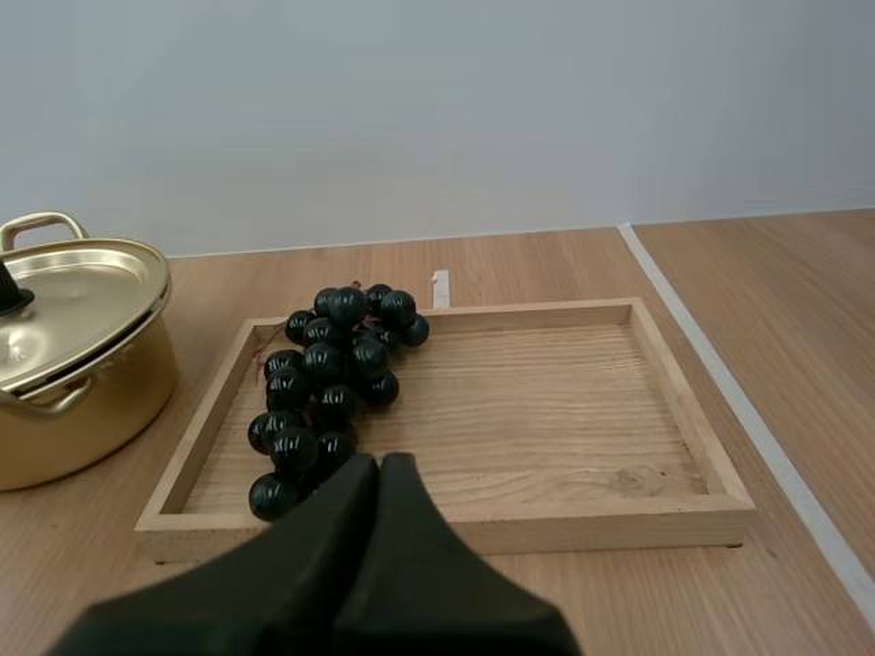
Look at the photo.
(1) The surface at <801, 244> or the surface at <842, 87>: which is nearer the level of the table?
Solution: The surface at <801, 244>.
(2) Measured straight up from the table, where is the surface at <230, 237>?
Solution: 16 mm.
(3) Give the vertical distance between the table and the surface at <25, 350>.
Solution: 73 mm.
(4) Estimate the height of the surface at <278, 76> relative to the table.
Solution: 145 mm.
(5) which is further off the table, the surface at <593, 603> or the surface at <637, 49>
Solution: The surface at <637, 49>.
